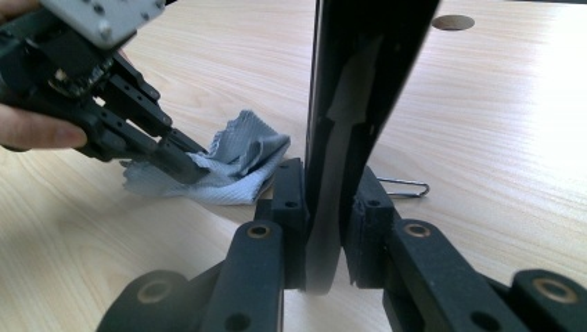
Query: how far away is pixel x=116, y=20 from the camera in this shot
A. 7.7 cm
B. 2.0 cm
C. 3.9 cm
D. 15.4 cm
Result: D.
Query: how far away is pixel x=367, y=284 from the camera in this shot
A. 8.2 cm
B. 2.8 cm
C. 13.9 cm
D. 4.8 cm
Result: A.
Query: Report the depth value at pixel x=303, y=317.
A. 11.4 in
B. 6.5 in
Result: B.
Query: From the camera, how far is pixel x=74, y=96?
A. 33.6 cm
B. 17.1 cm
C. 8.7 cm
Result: B.
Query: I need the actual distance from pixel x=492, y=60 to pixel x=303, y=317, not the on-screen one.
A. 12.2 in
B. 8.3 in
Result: A.
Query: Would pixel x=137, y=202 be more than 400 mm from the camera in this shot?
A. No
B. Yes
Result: A.
